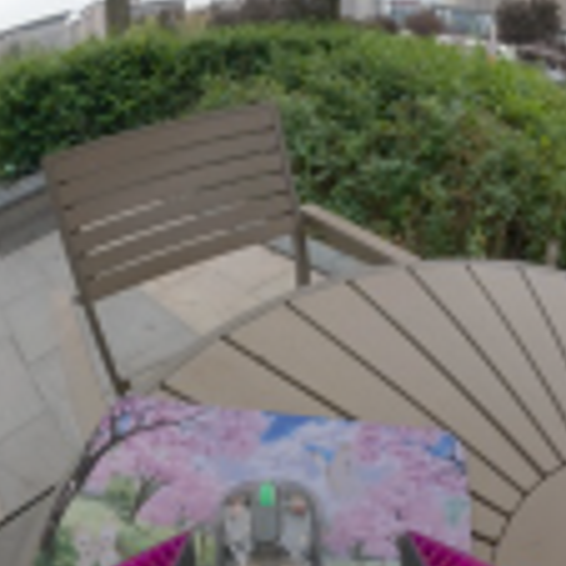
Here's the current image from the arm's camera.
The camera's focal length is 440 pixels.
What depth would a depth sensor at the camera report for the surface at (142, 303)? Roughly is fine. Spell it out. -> one hundred eighty-four centimetres
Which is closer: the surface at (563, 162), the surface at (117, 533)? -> the surface at (117, 533)
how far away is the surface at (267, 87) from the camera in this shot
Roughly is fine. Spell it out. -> two hundred forty-five centimetres
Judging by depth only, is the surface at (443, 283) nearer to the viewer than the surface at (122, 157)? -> yes
